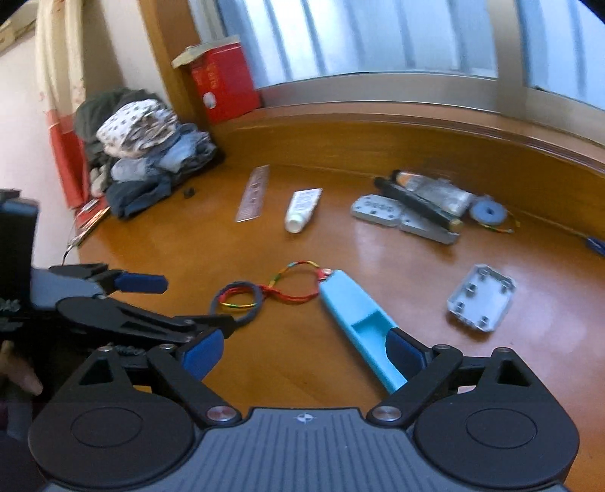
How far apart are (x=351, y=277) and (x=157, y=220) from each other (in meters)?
0.406

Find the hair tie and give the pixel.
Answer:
(236, 303)

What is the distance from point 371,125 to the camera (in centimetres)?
34.5

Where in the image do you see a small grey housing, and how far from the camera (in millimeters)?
(480, 299), 199 millimeters

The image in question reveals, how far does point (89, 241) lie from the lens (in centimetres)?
55.3

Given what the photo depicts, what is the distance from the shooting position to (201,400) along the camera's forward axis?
0.198 ft

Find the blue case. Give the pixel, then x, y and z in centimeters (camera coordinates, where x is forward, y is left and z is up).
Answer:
(359, 322), at (20.7, -4.1, -4.5)

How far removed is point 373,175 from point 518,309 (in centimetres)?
28.0

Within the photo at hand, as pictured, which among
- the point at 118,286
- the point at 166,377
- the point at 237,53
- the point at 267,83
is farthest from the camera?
the point at 267,83

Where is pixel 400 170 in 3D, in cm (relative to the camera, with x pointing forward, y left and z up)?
(34.8, -12.6, 12.2)

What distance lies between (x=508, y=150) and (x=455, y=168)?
2.99 inches

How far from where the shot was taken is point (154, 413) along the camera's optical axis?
0.051m

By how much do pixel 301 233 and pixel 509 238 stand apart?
0.242m

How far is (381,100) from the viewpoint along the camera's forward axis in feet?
1.383

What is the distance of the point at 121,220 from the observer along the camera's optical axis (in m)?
0.566

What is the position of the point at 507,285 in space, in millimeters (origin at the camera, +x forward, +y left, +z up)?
(200, -175, -20)

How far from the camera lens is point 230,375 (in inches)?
8.42

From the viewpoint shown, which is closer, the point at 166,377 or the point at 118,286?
the point at 166,377

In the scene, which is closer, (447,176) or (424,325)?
(424,325)

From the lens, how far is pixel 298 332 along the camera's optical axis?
231mm
